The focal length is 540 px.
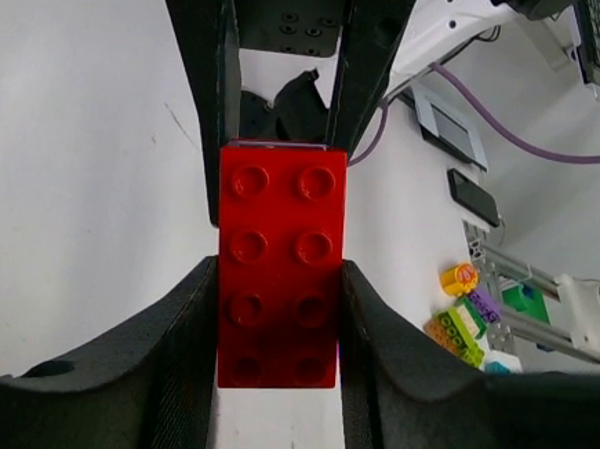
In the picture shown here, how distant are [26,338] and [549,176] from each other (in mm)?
1416

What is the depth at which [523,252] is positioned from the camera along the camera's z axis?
1.79 meters

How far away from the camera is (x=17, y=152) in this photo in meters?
0.47

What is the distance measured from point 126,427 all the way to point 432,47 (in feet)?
1.60

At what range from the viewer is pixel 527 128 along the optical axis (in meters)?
1.28

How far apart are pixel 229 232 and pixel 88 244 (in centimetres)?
38.3

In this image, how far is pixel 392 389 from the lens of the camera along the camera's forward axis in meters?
0.07

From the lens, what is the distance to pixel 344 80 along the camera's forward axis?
6.64 inches

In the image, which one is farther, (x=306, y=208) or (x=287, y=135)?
(x=287, y=135)

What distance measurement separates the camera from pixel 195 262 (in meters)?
0.55

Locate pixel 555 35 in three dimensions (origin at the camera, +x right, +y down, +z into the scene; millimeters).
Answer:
(417, -310, 864)

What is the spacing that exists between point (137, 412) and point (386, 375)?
3.3 centimetres

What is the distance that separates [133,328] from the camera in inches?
3.79

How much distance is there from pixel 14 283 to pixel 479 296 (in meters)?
0.69

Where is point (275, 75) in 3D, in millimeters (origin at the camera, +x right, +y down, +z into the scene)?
(-35, -214, 762)

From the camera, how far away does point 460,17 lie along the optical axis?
1.516 feet

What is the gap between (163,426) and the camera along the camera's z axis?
8.3cm

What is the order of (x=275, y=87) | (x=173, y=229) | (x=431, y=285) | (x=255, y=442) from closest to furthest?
1. (x=255, y=442)
2. (x=173, y=229)
3. (x=275, y=87)
4. (x=431, y=285)

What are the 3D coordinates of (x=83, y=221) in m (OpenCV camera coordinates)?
(-0.195, -0.003, 0.485)

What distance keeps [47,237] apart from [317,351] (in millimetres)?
386

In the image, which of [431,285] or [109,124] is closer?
[109,124]

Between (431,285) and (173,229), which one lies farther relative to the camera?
(431,285)

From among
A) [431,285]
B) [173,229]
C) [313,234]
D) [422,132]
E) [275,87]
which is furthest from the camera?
[422,132]
